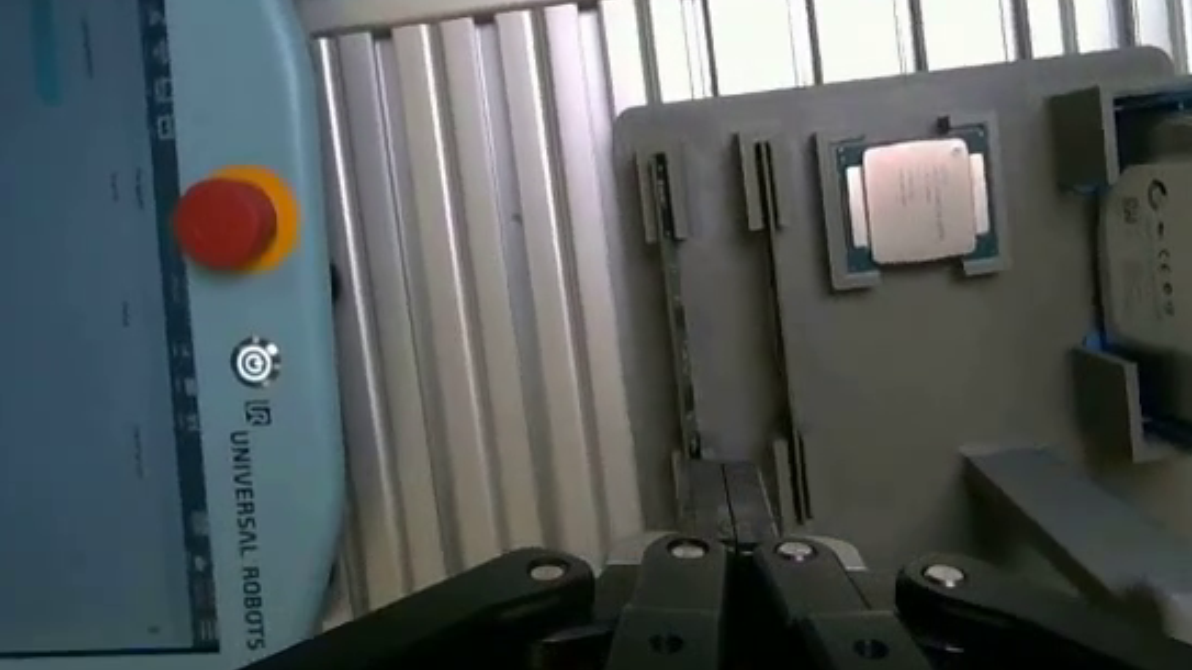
Operator: Across, is the red button bigger than 2 centimetres?
Robot: Yes
